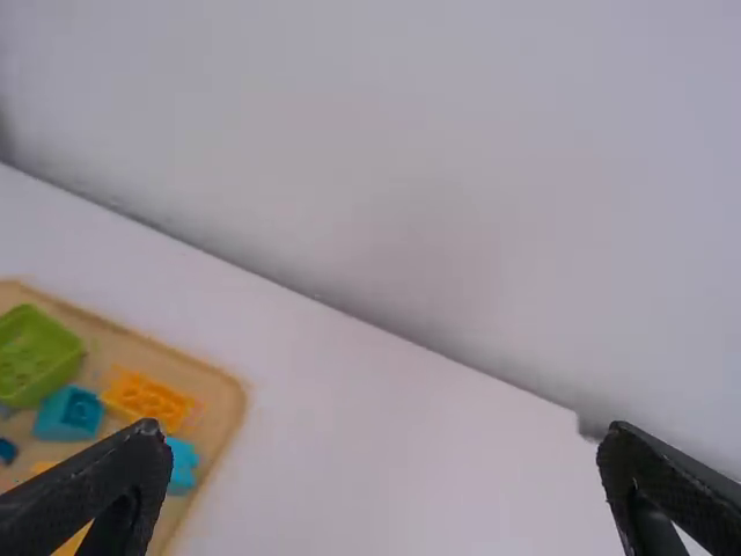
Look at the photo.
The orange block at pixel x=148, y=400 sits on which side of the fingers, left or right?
Left
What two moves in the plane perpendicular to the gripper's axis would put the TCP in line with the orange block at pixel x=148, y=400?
18.5 centimetres to the left, 16.9 centimetres down
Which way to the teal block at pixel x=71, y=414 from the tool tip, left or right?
Left
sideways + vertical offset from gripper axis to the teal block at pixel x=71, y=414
23.0 centimetres to the left, 16.1 centimetres down
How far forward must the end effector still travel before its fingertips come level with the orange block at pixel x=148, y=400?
21.0 centimetres
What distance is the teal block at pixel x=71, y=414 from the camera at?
33.2 centimetres
